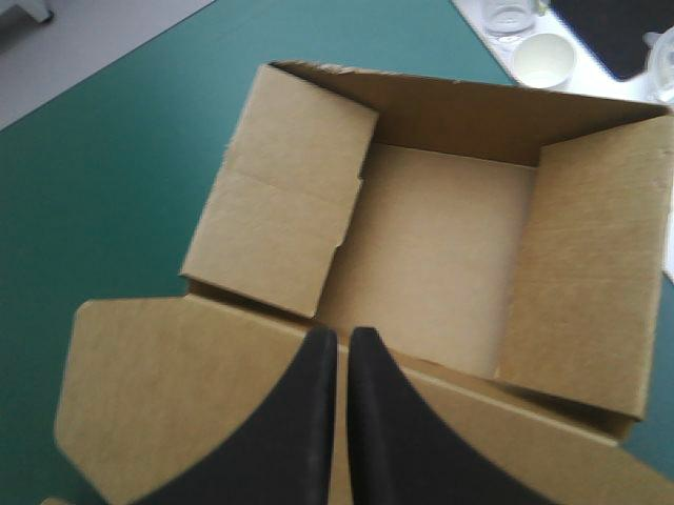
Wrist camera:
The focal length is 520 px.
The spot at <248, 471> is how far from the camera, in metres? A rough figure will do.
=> 0.07 m
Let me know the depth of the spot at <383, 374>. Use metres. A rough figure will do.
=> 0.10 m
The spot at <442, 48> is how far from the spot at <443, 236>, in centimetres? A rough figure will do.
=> 20 cm
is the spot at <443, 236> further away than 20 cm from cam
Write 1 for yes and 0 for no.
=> 1
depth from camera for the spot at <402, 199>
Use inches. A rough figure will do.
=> 17 in
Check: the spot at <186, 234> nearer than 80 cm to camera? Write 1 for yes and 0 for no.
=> 1
